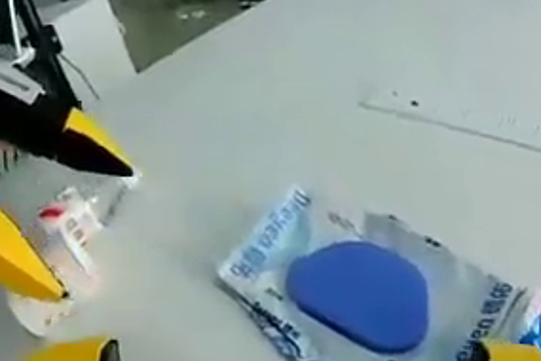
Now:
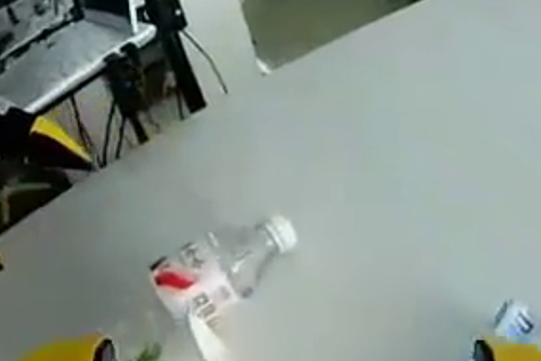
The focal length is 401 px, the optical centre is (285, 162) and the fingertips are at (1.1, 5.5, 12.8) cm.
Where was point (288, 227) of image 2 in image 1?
[149, 184]
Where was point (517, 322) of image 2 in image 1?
[295, 198]
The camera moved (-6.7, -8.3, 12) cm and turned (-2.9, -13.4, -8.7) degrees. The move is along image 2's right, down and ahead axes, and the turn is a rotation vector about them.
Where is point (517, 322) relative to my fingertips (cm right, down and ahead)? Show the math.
Same point in image 1: (295, 198)
Lens distortion: too large to triangulate
Depth by eye ≈ 21.2 cm
Right of the camera ≈ 14.9 cm
Down from the camera ≈ 10.2 cm
Offset = (right, down, depth) - fingertips = (14.9, 10.2, 21.2) - (1.1, 5.5, 12.8) = (13.8, 4.7, 8.4) cm
Is that point where the fingertips would close? no
